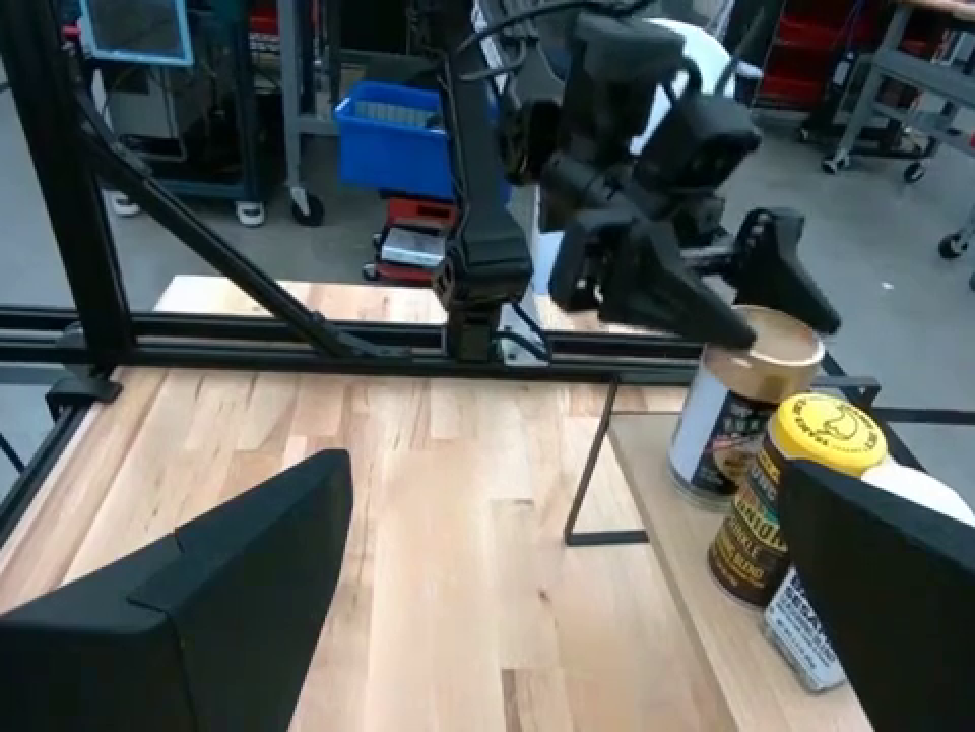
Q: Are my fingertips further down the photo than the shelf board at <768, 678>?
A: no
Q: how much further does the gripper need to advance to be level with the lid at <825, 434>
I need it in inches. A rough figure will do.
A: about 7 in
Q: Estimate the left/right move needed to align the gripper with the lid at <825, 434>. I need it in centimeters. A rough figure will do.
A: 13 cm to the right
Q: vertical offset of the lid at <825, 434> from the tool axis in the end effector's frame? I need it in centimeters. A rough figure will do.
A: 7 cm down
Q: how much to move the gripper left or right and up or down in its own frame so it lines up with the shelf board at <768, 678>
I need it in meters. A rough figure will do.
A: 0.11 m to the right, 0.19 m down
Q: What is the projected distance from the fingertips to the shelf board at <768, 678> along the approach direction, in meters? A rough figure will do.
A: about 0.15 m
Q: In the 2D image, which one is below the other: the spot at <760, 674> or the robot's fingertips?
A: the spot at <760, 674>
